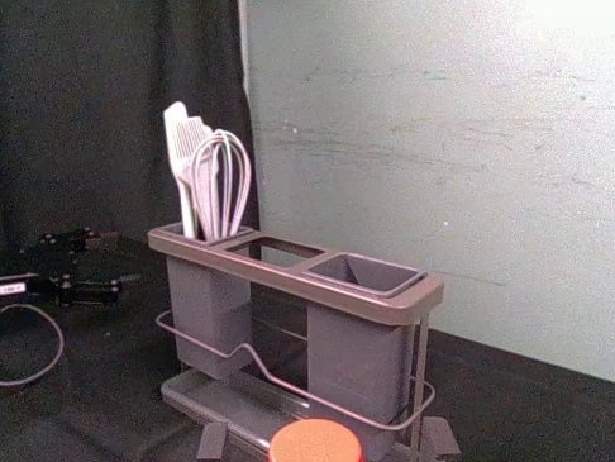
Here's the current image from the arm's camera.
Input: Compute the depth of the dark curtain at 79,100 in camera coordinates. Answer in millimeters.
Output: 859
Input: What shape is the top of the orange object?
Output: Round
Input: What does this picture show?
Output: A utensil holder with gray cups stands on a dark surface, with a whisk and other light-colored utensils in one cup and a round orange object in front.
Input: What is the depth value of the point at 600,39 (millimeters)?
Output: 660
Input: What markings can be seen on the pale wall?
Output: The wall has faint, mostly horizontal streaks and scuffs.
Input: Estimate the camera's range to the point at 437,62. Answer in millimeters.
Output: 788
